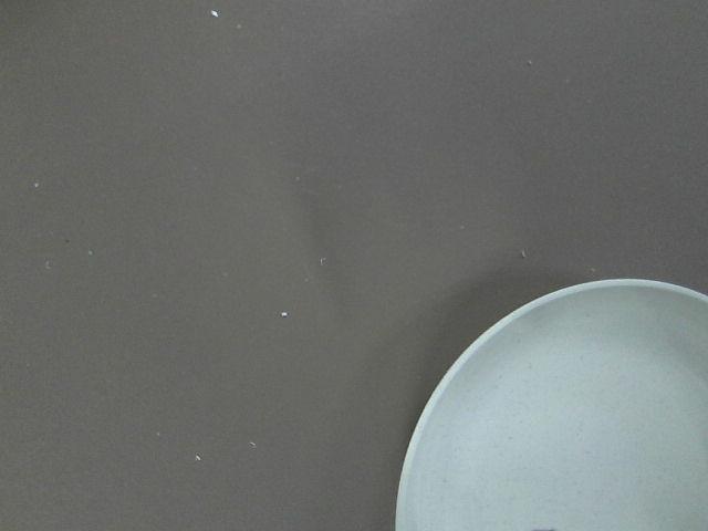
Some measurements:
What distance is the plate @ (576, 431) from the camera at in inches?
9.3 inches
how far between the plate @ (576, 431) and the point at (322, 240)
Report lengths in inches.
5.7 inches
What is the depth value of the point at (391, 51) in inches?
9.2 inches
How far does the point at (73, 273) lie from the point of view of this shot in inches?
8.5 inches
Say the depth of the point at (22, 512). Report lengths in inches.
8.3 inches
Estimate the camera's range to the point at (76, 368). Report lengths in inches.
8.4 inches
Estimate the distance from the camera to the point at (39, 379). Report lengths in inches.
8.4 inches
